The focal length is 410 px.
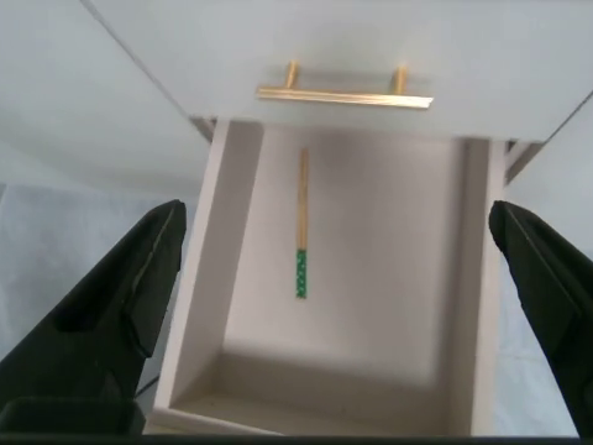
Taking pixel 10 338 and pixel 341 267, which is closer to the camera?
pixel 341 267

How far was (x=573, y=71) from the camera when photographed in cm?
29.8

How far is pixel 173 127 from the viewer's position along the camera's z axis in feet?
1.676

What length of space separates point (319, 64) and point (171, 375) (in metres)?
0.367

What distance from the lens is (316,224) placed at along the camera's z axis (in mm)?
611

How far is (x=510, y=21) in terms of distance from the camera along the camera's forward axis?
0.850ft

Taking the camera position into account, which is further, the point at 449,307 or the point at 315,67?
the point at 449,307

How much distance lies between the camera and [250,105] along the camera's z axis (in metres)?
0.426

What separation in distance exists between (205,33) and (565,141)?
0.364 meters

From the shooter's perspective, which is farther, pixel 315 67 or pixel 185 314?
pixel 185 314

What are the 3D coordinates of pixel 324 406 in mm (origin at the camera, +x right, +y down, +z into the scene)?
(39, 255, 562)

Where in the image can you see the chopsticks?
(302, 223)

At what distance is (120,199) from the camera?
1.092 meters

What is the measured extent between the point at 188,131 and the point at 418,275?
0.366 m

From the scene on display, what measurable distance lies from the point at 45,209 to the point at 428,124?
43.15 inches

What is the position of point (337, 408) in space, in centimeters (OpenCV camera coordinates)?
(5.8, 25.7, 55.9)

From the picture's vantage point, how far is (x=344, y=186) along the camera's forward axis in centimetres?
61.0

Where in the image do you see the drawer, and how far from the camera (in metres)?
[199,284], 0.501 metres

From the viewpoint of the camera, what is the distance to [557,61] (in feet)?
0.951
